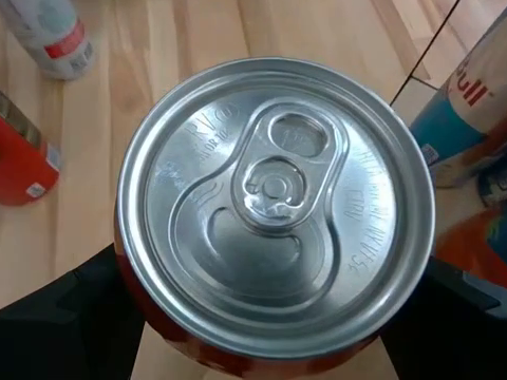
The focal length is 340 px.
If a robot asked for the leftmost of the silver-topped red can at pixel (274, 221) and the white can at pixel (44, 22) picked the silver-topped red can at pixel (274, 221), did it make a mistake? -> Yes
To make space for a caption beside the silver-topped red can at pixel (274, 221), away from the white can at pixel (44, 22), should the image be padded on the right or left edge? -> Right
